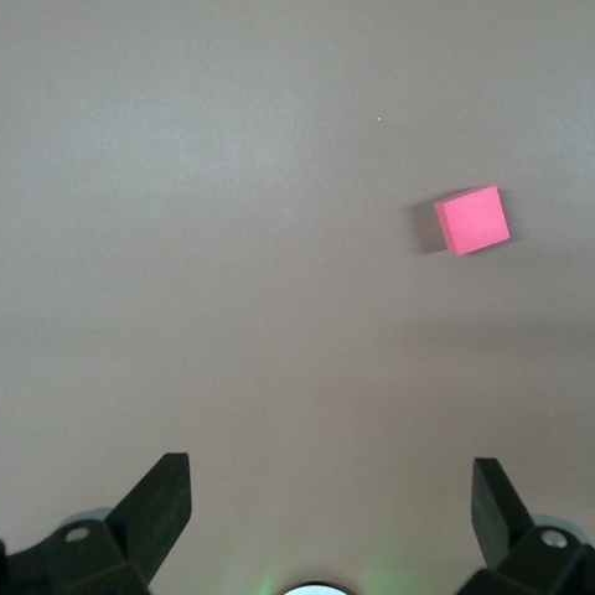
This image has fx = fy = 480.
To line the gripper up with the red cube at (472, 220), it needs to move 5.0 in to the right.
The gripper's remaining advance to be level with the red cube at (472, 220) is 14.2 in.
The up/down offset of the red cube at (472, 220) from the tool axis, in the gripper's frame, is 4.7 in up.
